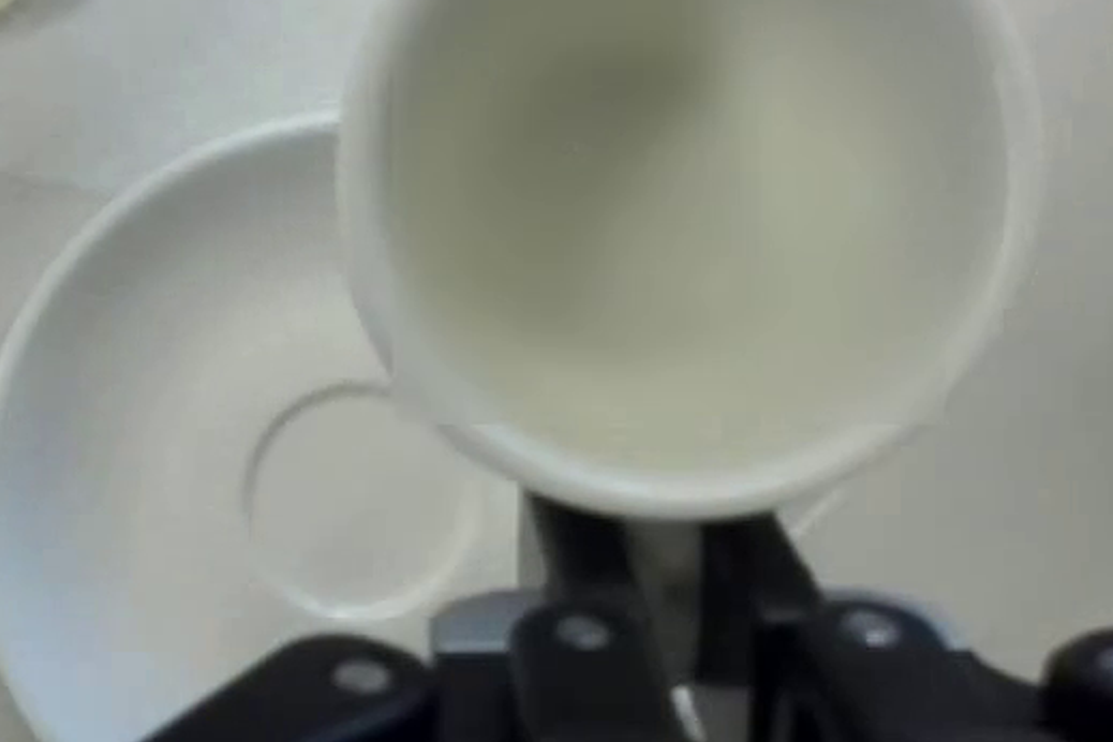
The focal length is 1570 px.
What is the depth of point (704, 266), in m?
0.182
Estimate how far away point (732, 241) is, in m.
0.180
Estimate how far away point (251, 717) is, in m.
0.116
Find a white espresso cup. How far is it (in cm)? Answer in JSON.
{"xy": [689, 181], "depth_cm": 18.1}
